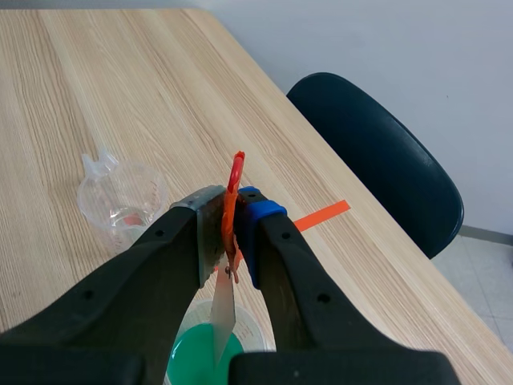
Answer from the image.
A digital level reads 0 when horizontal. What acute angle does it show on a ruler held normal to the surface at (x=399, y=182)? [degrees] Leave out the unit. 31
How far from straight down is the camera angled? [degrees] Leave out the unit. 39
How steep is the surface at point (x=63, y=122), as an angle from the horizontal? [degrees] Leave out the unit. 0
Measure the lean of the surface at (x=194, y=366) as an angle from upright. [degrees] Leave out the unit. 76
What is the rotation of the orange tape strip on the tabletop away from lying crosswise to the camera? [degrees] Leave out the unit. 31
